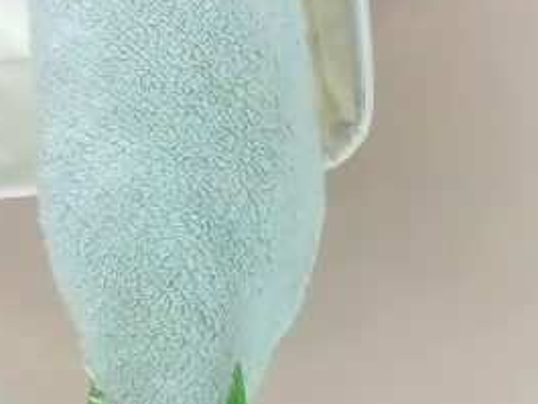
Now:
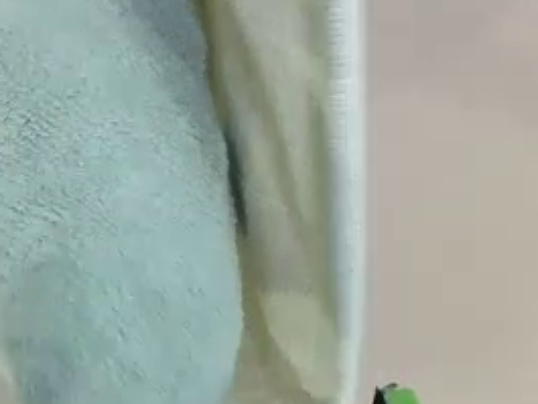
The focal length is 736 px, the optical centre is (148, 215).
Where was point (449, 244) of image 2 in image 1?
[509, 100]
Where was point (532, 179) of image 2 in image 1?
out of view
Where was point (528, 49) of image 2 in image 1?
out of view
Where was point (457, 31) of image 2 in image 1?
out of view
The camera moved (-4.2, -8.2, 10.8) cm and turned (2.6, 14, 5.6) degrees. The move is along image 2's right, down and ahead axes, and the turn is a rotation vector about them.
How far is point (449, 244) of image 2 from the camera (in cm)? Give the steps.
Same point in image 1: (509, 100)
Lens distortion: too large to triangulate
Depth by eye ≈ 34.8 cm
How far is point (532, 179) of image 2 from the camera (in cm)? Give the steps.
Same point in image 1: out of view, so can't triangulate
Depth by eye ≈ 33.5 cm
